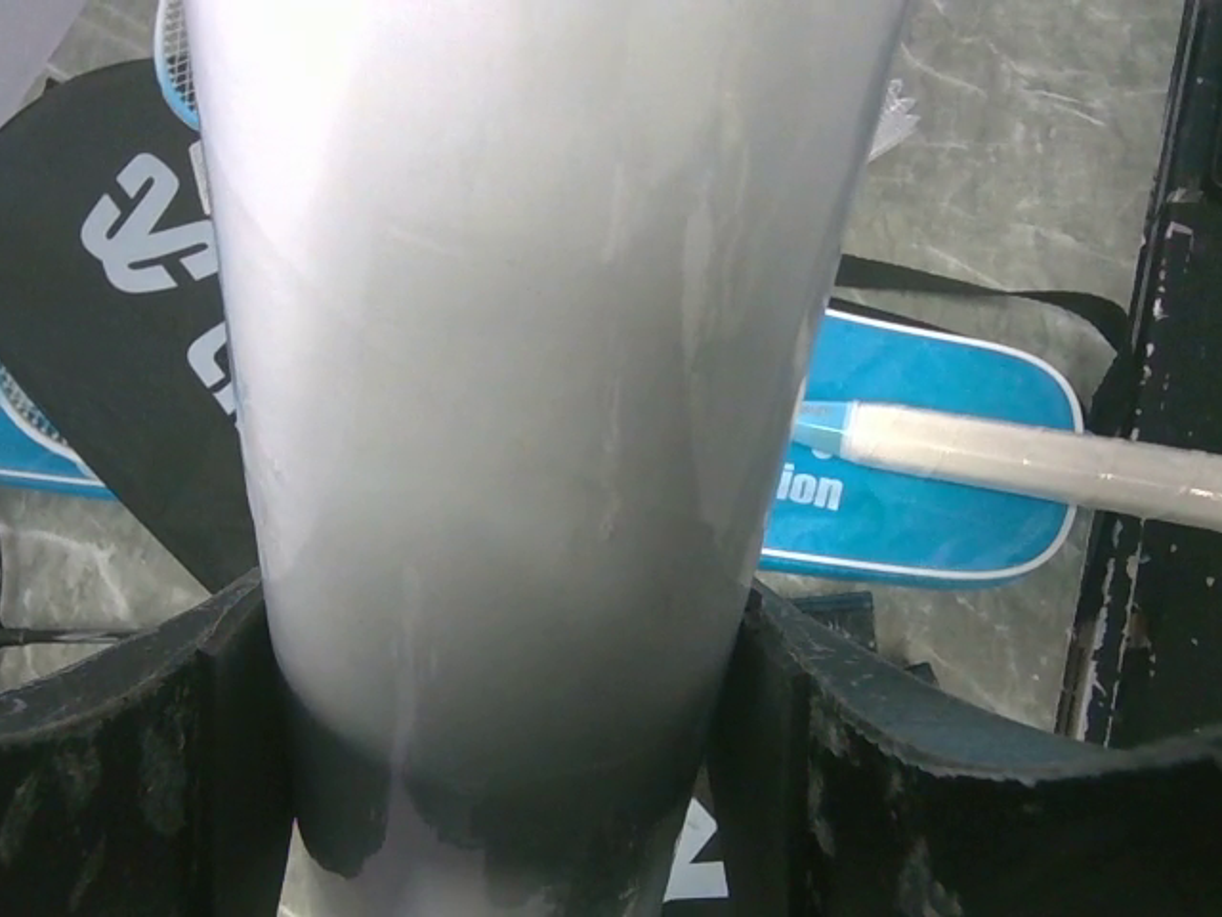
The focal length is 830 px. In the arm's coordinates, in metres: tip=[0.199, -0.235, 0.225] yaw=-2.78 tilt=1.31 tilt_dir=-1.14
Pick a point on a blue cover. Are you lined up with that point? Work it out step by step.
Blue cover: pixel (867, 524)
Where the gripper would land, going straight down: (514, 560)
Offset right in the image ≈ 0.092 m
Offset up in the image ≈ 0.068 m
Image right, in the arm's axes = (cos(yaw), sin(yaw)) = (cos(-2.78), sin(-2.78)) = (-0.935, -0.354)
Image up, in the arm's axes = (-sin(yaw), cos(yaw)) = (0.354, -0.935)
Move = offset right × image right + offset up × image up = 0.092 × (-0.935, -0.354) + 0.068 × (0.354, -0.935) = (-0.062, -0.096) m
Goal = tip + move = (0.199, -0.235) + (-0.062, -0.096) = (0.137, -0.331) m
Length of the move = √((-0.062)² + (-0.096)²) = 0.114 m
Lined up (within 0.02 m)? 0.114 ≥ 0.02, so no
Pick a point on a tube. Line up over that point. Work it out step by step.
Tube: pixel (529, 182)
Where the gripper would land, going straight down: (514, 560)
Offset right in the image ≈ 0.025 m
Offset up in the image ≈ -0.001 m
Image right, in the arm's axes = (cos(yaw), sin(yaw)) = (cos(-2.78), sin(-2.78)) = (-0.935, -0.354)
Image up, in the arm's axes = (-sin(yaw), cos(yaw)) = (0.354, -0.935)
Move = offset right × image right + offset up × image up = 0.025 × (-0.935, -0.354) + (-0.001) × (0.354, -0.935) = (-0.024, -0.008) m
Goal = tip + move = (0.199, -0.235) + (-0.024, -0.008) = (0.175, -0.243) m
Length of the move = √((-0.024)² + (-0.008)²) = 0.025 m
Already lined up (within 0.02 m)? 0.025 ≥ 0.02, so no
